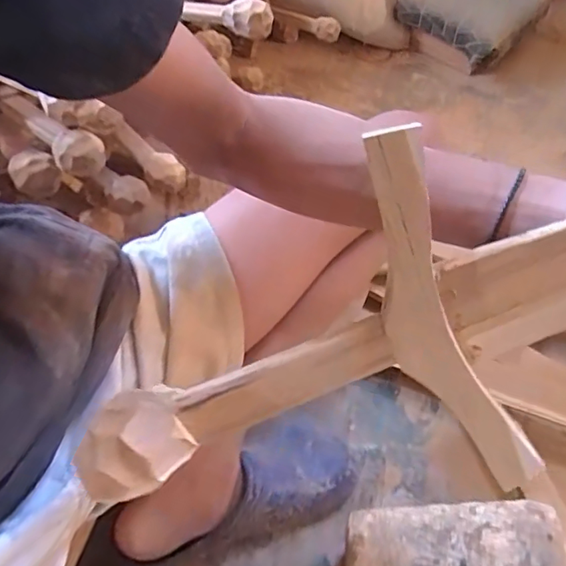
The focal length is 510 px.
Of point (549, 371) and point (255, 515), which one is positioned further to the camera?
point (549, 371)

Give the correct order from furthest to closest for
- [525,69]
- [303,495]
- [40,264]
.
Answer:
[525,69] → [303,495] → [40,264]

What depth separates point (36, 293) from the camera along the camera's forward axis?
1.402ft

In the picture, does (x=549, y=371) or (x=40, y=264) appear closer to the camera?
(x=40, y=264)

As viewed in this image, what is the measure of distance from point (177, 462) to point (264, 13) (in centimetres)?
58.6

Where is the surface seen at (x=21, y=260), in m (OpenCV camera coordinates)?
(-0.194, -0.024, 0.438)

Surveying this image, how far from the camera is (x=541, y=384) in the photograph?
0.699 m

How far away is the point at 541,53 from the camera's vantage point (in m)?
1.319

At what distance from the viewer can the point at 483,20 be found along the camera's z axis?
117.0 centimetres

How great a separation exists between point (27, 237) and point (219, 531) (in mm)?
379

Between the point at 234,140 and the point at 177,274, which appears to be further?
the point at 177,274

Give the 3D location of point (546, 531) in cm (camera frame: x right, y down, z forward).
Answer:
(25.9, 23.7, 50.2)

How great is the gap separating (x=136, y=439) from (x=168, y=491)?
301 millimetres

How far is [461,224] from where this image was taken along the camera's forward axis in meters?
0.330

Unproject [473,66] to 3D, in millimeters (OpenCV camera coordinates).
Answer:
(487, -558, 1173)

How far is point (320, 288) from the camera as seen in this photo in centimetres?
58.0

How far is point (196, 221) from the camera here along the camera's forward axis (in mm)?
532

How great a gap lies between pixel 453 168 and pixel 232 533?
494 mm

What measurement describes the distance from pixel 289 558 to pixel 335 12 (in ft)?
3.859

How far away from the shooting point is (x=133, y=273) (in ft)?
1.644

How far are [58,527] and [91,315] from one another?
0.470 ft

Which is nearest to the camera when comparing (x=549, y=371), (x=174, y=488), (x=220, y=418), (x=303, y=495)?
(x=220, y=418)

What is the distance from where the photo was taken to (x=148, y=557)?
601 millimetres
